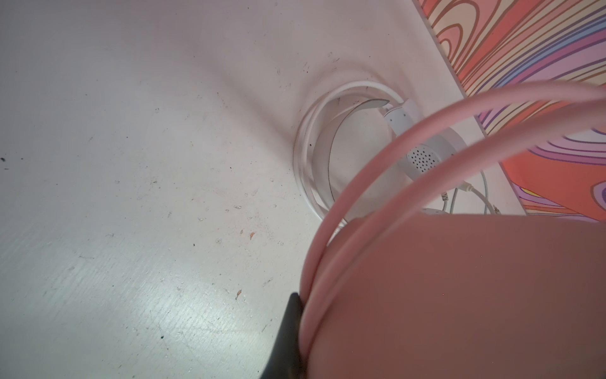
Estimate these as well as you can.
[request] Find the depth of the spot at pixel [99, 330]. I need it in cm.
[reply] Its depth is about 18.9 centimeters.
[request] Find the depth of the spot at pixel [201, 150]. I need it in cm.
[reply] Its depth is about 21.5 centimeters.
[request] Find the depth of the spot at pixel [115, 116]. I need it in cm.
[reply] Its depth is about 18.3 centimeters.
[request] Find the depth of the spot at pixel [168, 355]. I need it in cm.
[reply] Its depth is about 21.5 centimeters.
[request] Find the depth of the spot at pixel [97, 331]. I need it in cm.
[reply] Its depth is about 18.8 centimeters.
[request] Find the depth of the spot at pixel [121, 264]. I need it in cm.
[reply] Its depth is about 19.3 centimeters.
